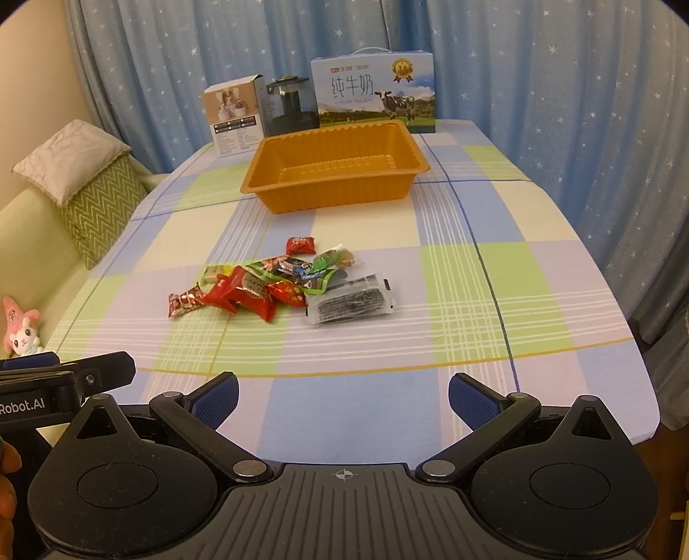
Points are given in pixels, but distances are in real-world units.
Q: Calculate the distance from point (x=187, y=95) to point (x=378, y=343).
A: 52.0 inches
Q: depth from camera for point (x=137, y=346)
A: 13.0 inches
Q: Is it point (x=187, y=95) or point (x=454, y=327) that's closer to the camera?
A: point (x=454, y=327)
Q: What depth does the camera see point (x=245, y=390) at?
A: 11.1 inches
